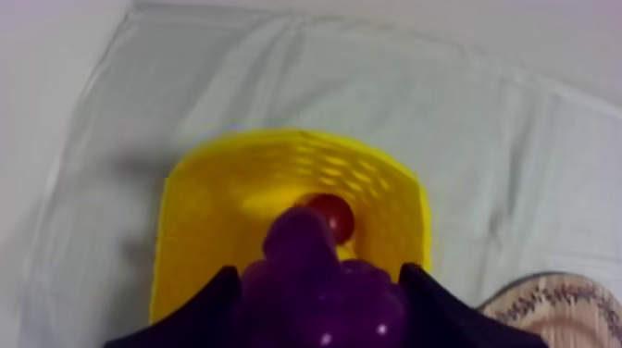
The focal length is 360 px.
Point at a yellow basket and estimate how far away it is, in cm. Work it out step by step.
Position in the image: (207, 184)
Opposite edges: (158, 234), (424, 188)
Apparent size = √((424 − 158)² + (234 − 188)²) = 270 px
True size ≈ 19.5 cm
Distance from the camera = focal length × true size ÷ apparent size = 360 × 19.5 ÷ 270 = 26.0 cm
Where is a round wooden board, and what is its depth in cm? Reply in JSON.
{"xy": [555, 310], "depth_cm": 32.7}
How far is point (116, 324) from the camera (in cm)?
32.9
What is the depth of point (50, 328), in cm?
32.0
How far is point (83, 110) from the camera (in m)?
0.394
